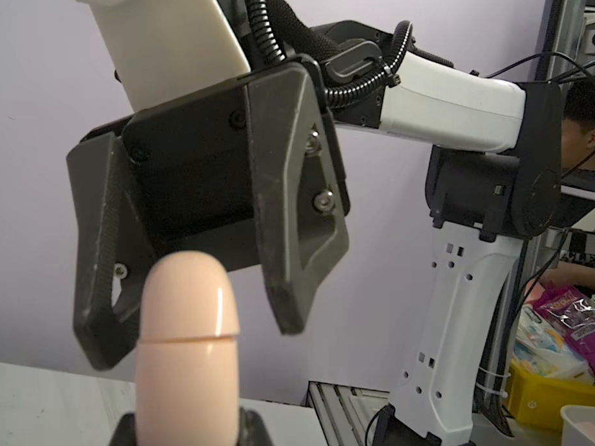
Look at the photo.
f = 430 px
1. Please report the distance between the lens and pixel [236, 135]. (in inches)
Around 6.4 inches.
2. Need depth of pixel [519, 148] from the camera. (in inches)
Around 16.4 inches.
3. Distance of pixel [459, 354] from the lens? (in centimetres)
Around 46.5 centimetres.
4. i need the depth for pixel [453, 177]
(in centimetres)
Around 45.1 centimetres.
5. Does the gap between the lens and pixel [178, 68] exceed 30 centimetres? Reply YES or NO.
NO.
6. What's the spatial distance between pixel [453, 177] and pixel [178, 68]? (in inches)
Around 13.6 inches.
